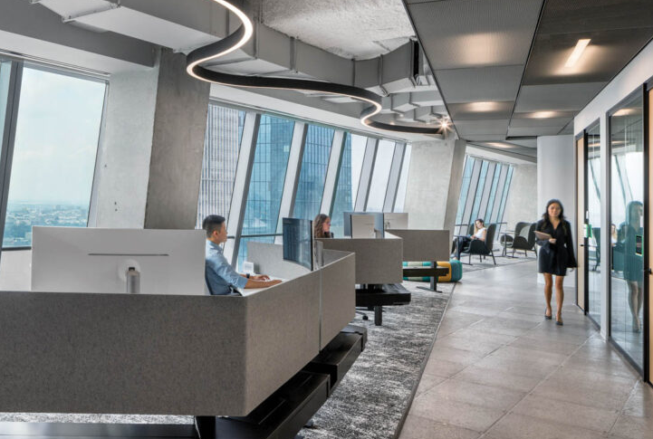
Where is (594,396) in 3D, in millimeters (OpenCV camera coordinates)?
(2004, 1336, 4513)

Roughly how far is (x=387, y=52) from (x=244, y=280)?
4964 mm

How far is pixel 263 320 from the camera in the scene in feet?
6.78

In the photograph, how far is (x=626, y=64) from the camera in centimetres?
540

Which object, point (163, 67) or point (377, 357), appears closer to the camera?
point (377, 357)

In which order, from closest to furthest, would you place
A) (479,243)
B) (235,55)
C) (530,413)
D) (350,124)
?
(530,413)
(235,55)
(350,124)
(479,243)

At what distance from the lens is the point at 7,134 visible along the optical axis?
602 centimetres

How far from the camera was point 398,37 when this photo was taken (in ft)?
23.1

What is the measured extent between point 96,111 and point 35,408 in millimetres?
5916

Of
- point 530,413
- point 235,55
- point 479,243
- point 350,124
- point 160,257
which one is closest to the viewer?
point 160,257

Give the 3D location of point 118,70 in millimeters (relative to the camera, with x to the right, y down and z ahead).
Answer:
(-2442, -1752, 6466)

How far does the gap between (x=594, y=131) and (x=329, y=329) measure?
5.57 metres

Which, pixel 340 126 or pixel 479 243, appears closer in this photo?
pixel 340 126

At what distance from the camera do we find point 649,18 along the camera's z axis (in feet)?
13.2

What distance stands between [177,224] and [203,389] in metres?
4.99

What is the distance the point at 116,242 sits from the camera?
2.47 m

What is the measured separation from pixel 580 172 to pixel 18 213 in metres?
7.26

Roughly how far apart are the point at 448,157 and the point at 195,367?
41.0ft

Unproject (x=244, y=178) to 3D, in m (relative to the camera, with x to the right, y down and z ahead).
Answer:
(-1.44, -0.72, 9.90)

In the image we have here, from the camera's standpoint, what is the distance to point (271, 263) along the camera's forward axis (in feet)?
17.6

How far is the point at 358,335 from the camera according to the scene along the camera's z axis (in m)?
3.51

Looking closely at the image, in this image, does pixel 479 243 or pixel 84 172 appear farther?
pixel 479 243

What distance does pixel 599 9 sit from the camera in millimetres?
3843
